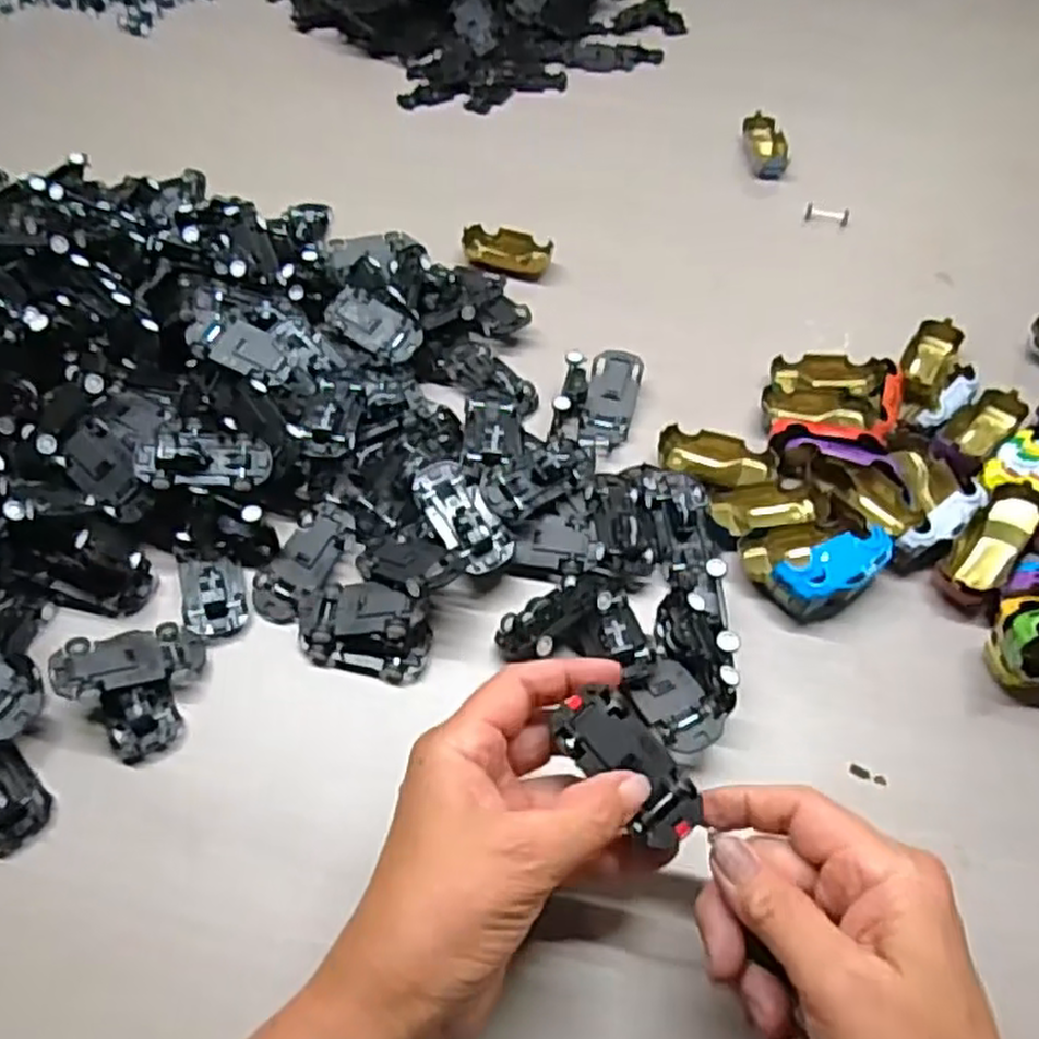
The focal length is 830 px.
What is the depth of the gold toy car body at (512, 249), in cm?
58.2
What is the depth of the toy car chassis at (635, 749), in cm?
31.3
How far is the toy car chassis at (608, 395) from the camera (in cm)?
49.6
